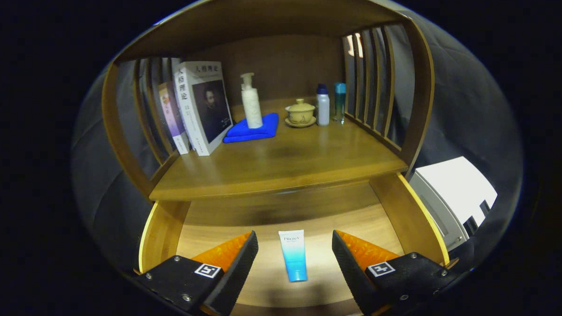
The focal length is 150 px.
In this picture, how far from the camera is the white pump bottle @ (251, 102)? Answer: I'd say 37.2 cm.
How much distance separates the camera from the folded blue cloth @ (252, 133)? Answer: Maybe 37.7 cm.
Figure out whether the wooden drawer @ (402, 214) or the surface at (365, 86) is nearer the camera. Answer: It looks like the wooden drawer @ (402, 214) is nearer.
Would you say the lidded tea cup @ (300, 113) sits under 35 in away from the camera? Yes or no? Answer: Yes.
